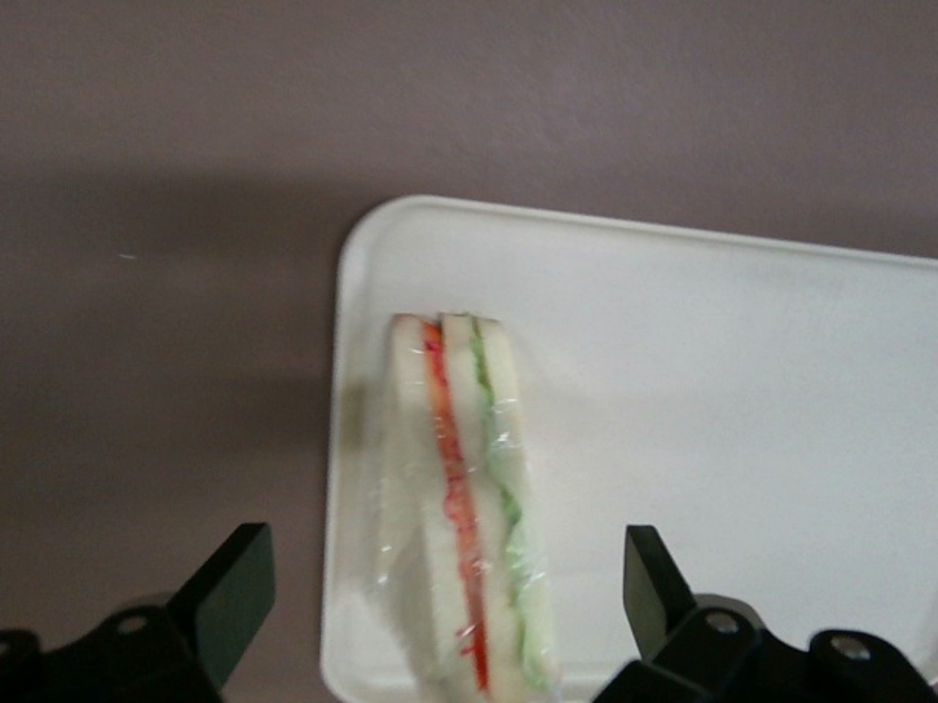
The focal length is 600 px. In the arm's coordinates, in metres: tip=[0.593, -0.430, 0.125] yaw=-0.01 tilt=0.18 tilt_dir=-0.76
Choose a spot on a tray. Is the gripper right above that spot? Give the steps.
Tray: at (741, 424)
Where the gripper would land: (439, 417)
Error right in the image ~ 0.153 m
Error up in the image ~ -0.032 m
Image right, in the arm's axes = (cos(yaw), sin(yaw)) = (cos(-0.01), sin(-0.01)) = (1.000, -0.010)
Image up, in the arm's axes = (-sin(yaw), cos(yaw)) = (0.010, 1.000)
Move = error right * image right + error up * image up = 0.153 * (1.000, -0.010) + (-0.032) * (0.010, 1.000) = (0.153, -0.034) m
Goal = tip + move = (0.593, -0.430) + (0.153, -0.034) = (0.746, -0.464) m
Length of the move = sqrt(0.153**2 + (-0.034)**2) = 0.157 m
Lined up (within 0.02 m)? 0.157 >= 0.02, so no
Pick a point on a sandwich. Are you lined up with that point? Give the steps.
Sandwich: at (465, 504)
Where the gripper would land: (439, 417)
Error right in the image ~ 0.007 m
Error up in the image ~ -0.026 m
Image right, in the arm's axes = (cos(yaw), sin(yaw)) = (cos(-0.01), sin(-0.01)) = (1.000, -0.010)
Image up, in the arm's axes = (-sin(yaw), cos(yaw)) = (0.010, 1.000)
Move = error right * image right + error up * image up = 0.007 * (1.000, -0.010) + (-0.026) * (0.010, 1.000) = (0.007, -0.026) m
Goal = tip + move = (0.593, -0.430) + (0.007, -0.026) = (0.600, -0.456) m
Length of the move = sqrt(0.007**2 + (-0.026)**2) = 0.027 m
Lined up (within 0.02 m)? 0.027 >= 0.02, so no
